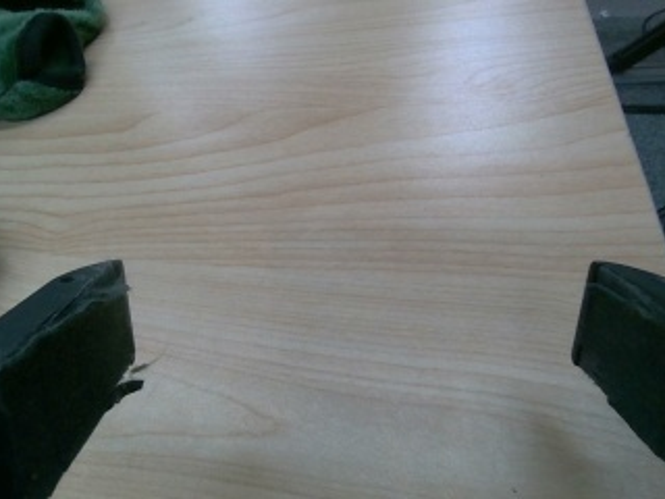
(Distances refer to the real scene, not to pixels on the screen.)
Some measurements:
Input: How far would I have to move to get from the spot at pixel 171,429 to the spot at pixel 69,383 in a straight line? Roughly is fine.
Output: Around 6 cm
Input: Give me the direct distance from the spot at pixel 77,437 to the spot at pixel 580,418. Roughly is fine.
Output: Around 11 cm
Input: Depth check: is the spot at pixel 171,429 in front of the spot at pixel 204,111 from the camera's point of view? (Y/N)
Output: Y
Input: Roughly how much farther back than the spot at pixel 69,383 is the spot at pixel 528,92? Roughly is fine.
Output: Around 12 cm
